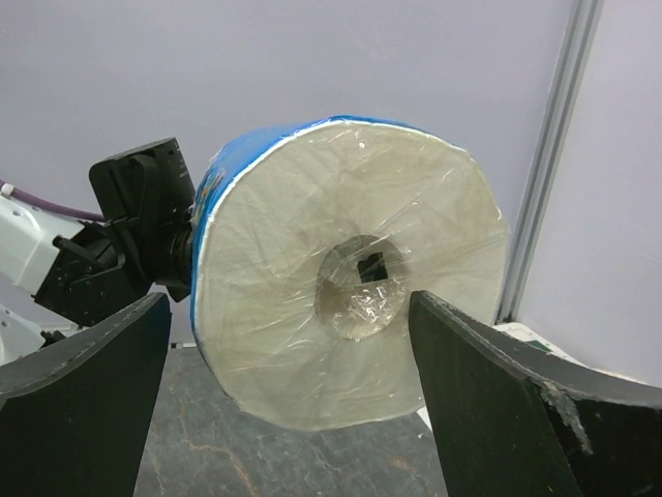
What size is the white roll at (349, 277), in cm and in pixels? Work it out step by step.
True size: about 10.3 cm
Edge pixels: (343, 425), (356, 117)
Size in the image = sqrt((356 - 343)^2 + (425 - 117)^2) = 308 px
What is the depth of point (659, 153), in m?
0.610
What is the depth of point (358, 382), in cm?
15.1
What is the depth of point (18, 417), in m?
0.066
